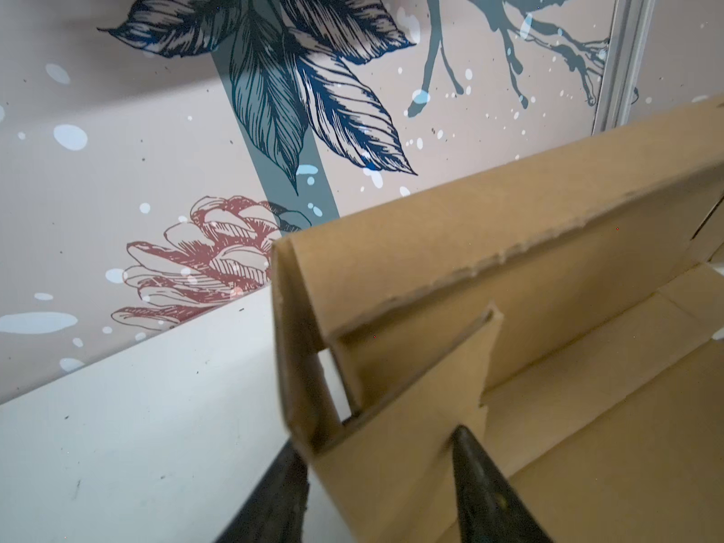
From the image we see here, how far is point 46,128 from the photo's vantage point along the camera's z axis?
302 mm

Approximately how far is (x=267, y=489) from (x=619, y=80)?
2.549 feet

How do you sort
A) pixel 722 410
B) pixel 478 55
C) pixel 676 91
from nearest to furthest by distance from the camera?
pixel 722 410, pixel 478 55, pixel 676 91

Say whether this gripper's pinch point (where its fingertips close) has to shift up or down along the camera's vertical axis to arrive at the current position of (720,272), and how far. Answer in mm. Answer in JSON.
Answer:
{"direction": "up", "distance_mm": 48}

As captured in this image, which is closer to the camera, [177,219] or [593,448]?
[593,448]

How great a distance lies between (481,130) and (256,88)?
351mm

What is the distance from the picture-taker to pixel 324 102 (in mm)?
389

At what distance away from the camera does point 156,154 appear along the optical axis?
13.52 inches

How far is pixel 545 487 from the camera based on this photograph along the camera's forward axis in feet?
0.57

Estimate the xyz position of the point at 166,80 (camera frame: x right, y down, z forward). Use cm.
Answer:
(-20.1, -18.4, 32.1)

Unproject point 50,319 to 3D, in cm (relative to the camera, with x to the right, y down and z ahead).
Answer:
(-35.0, 5.0, 36.4)

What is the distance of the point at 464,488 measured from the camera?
7.9 cm

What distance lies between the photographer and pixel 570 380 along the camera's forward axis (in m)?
0.21

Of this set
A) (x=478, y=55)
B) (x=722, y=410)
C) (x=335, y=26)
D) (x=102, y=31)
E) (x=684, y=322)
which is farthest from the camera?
(x=478, y=55)

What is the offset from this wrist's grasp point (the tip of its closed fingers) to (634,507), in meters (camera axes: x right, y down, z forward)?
(0.141, 0.070, 0.061)

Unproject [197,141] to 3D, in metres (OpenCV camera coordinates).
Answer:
(-0.186, -0.138, 0.353)

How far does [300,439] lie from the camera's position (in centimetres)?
7.0

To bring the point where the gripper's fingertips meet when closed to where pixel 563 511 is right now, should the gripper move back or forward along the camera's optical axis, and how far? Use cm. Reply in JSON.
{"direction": "forward", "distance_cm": 6.7}

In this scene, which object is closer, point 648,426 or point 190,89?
point 648,426

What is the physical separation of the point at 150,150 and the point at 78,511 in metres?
0.30

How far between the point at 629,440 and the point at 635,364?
5.8 cm

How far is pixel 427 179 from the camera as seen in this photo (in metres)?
0.49

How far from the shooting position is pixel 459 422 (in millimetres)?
90

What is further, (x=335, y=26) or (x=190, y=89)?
(x=335, y=26)

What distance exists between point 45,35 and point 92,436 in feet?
1.08

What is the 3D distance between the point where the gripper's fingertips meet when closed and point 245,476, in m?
0.17

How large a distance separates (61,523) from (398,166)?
1.558ft
